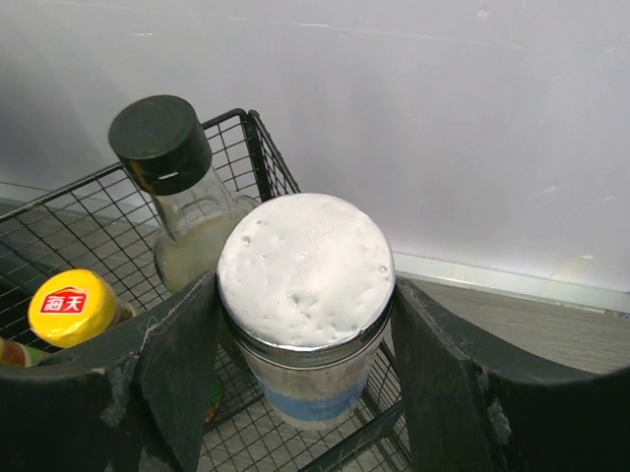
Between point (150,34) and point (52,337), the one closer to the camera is point (52,337).
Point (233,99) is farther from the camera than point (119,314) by 143 mm.
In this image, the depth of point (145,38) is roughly 307 mm.
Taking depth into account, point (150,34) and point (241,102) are 79 mm apart.
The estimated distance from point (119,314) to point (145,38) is 215 mm.
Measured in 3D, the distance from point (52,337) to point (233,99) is 224 mm.
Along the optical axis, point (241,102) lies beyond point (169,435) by 249 mm.
